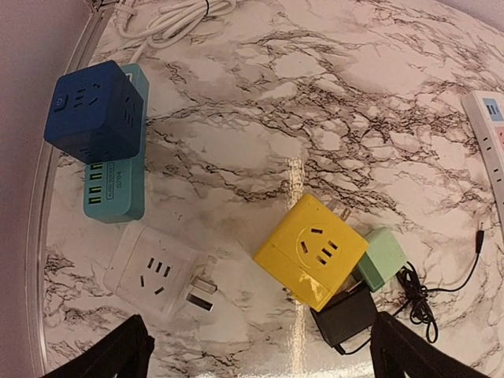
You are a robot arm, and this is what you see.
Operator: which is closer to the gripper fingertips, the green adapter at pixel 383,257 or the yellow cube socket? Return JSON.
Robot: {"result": "yellow cube socket"}
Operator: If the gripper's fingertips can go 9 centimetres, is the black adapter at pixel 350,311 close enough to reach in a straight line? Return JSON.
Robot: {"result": false}
